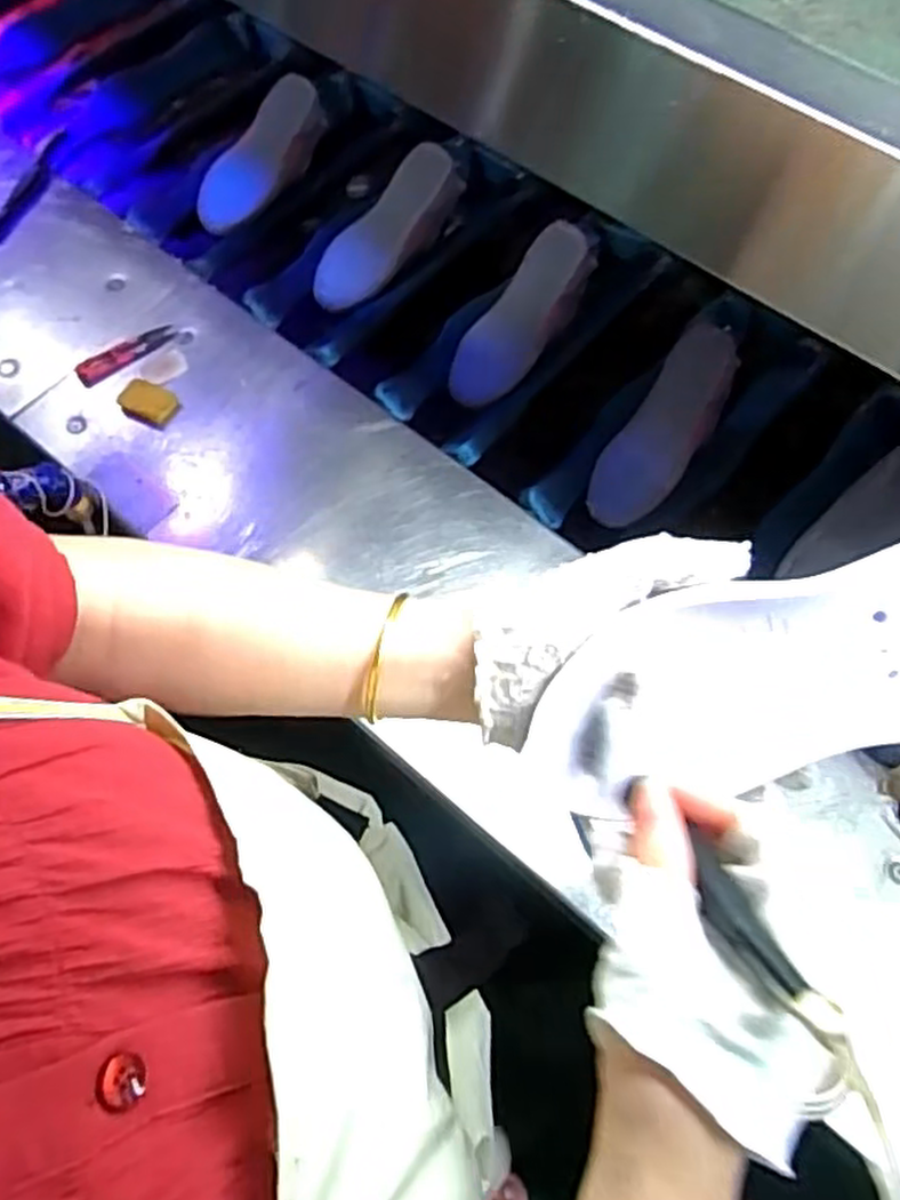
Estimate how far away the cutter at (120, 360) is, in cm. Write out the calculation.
Edge pixels: (78, 379), (173, 326)
Actual size parallel to the image plane: about 10.6 cm
Apparent size = sqrt((173 - 78)^2 + (379 - 326)^2) = 109 px
Focal length: about 860 px
Distance from the camera = focal length * actual size / apparent size = 860 * 10.6 / 109 = 83.6 cm
